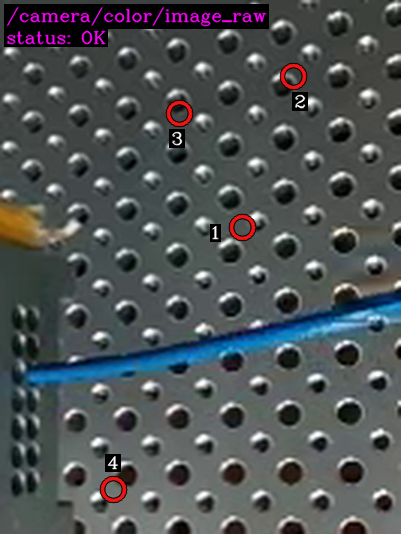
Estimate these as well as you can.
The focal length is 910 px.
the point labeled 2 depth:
34.5 cm
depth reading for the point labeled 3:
35.3 cm
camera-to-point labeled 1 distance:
33.4 cm
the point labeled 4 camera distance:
32.2 cm
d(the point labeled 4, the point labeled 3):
14.3 cm
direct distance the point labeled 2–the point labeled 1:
5.8 cm
